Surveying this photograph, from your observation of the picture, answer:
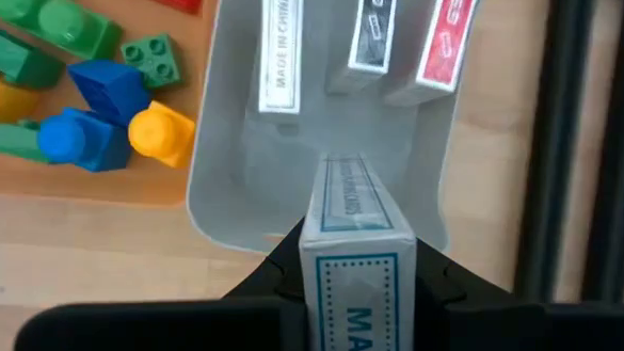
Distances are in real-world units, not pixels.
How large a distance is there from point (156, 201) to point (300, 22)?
0.547ft

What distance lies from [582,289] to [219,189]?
29.0 cm

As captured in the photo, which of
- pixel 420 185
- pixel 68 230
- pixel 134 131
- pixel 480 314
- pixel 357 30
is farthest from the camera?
pixel 68 230

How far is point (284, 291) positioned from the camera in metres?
0.062

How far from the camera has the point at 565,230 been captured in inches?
10.35

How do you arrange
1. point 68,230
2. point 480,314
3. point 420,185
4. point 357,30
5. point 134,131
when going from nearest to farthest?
point 480,314 < point 357,30 < point 134,131 < point 420,185 < point 68,230

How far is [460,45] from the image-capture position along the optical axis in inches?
6.75

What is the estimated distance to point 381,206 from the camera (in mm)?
72

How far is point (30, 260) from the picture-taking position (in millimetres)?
249

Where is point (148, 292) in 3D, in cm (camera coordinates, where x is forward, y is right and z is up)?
(25.6, -12.1, -8.7)

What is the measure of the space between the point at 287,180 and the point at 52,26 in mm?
172

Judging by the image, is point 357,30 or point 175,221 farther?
point 175,221

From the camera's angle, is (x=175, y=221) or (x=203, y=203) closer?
(x=203, y=203)

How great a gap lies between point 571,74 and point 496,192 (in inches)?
3.93

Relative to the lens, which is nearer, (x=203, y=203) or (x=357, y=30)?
(x=357, y=30)

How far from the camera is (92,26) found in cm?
21.7

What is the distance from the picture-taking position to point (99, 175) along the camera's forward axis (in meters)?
0.246

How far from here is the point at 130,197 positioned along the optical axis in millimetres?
249

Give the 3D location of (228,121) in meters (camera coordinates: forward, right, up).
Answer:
(0.215, -0.052, 0.034)

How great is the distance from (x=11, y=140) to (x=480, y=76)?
0.317 m

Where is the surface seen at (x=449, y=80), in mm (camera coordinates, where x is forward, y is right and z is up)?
(173, 70, 48)

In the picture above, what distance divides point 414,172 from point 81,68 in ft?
0.719

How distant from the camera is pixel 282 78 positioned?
158 millimetres
